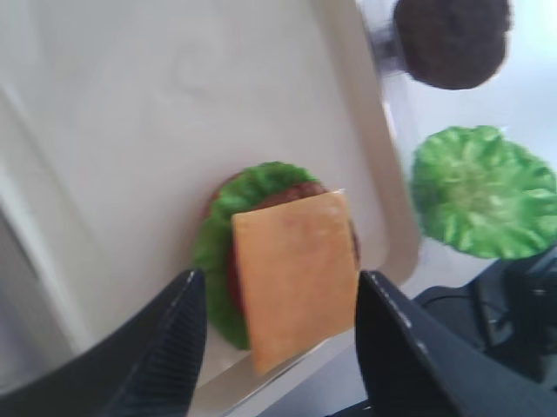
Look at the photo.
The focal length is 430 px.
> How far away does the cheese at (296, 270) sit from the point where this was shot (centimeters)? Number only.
22
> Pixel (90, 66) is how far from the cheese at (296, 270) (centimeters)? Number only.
15
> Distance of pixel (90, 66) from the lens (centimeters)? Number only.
22
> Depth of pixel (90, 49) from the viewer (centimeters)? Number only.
22
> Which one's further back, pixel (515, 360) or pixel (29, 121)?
pixel (515, 360)
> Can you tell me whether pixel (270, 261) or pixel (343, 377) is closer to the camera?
pixel (270, 261)
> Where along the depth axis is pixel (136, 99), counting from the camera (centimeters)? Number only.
24
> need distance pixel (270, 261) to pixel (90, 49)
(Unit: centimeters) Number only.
14
